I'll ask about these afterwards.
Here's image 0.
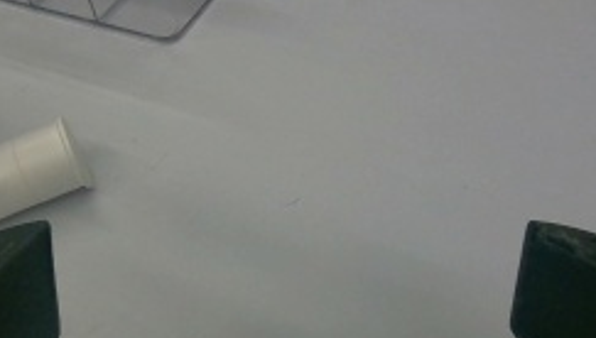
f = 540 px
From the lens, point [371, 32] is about 24.4 cm away.
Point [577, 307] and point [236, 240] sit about 11.2 cm from each other.
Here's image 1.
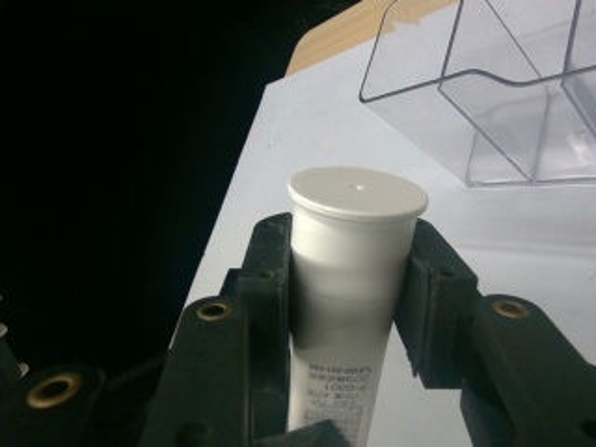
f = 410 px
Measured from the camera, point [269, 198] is 43.7 cm away.
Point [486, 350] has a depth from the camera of 6.2 cm.
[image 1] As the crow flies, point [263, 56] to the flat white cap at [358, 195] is 132.6 cm.
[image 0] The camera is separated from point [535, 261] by 9.0 cm.
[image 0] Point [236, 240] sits 17.6 cm from the camera.
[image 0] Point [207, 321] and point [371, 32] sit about 14.9 cm from each other.
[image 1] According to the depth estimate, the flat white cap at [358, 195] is 8.1 cm from the camera.
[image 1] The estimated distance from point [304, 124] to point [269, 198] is 8.9 cm.
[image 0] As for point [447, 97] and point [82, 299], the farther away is point [447, 97].
